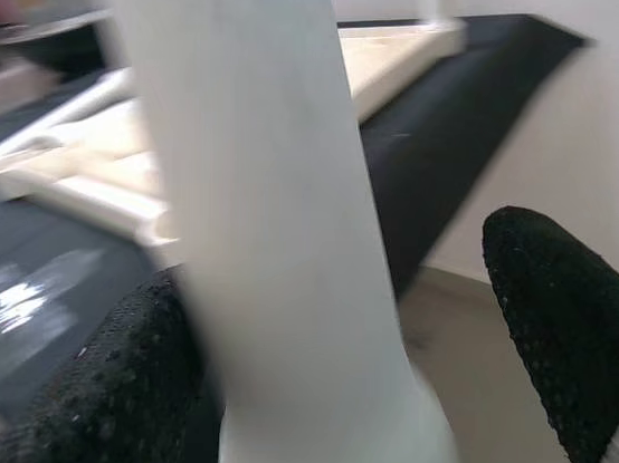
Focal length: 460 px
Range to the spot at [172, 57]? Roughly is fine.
about 7 centimetres

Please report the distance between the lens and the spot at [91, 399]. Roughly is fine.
about 6 centimetres

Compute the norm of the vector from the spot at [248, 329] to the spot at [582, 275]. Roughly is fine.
about 6 centimetres

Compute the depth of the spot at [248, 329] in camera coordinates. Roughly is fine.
about 8 centimetres

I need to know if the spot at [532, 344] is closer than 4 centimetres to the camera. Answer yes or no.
no

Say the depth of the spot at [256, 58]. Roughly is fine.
about 7 centimetres

